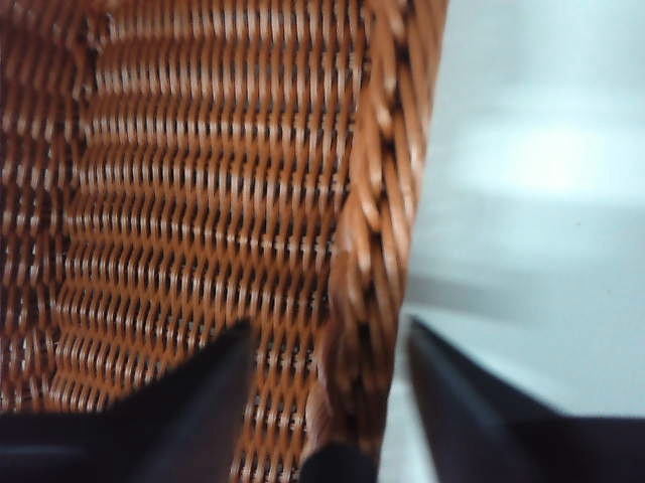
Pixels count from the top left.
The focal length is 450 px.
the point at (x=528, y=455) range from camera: 68 mm.
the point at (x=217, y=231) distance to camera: 193 mm.
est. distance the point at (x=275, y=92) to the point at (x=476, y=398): 145 mm.
